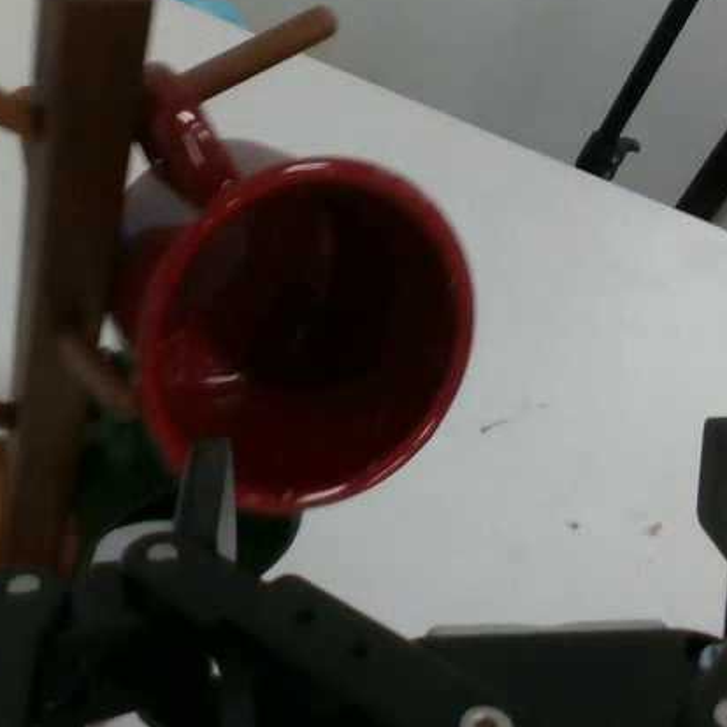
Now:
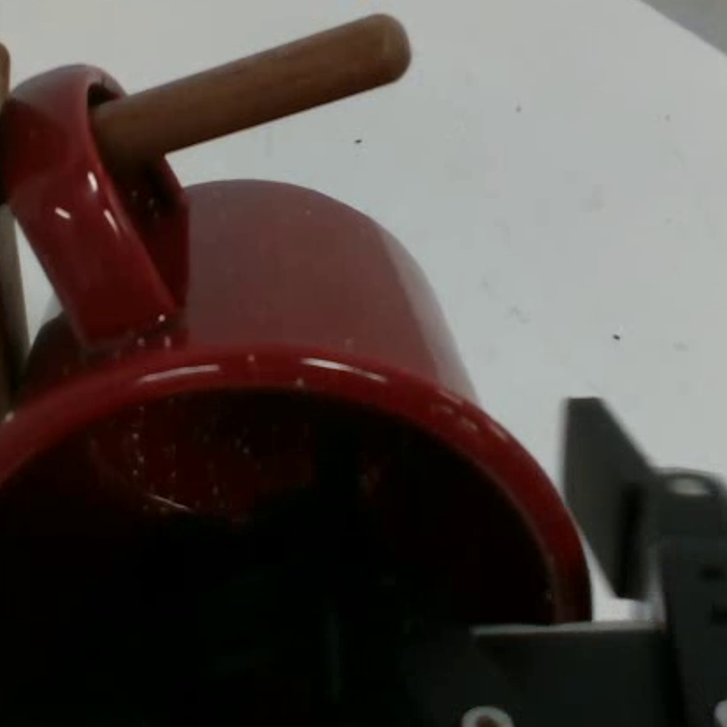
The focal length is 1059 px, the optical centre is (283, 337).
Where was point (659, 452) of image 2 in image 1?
hidden
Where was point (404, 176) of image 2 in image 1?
hidden
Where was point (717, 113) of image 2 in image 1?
[414, 138]
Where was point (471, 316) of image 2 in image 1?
hidden
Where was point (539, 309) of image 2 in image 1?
hidden
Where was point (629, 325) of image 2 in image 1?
hidden
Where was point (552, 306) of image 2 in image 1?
hidden
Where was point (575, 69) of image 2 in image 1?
[308, 122]
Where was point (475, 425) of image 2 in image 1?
[413, 189]
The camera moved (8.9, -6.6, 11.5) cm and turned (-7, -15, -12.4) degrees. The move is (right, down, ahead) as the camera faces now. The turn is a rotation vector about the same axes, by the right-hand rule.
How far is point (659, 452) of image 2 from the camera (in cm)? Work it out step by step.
Same point in image 1: hidden, so can't triangulate
Estimated depth ≈ 45.3 cm
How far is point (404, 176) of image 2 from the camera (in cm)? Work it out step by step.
Same point in image 1: hidden, so can't triangulate
Estimated depth ≈ 51.0 cm
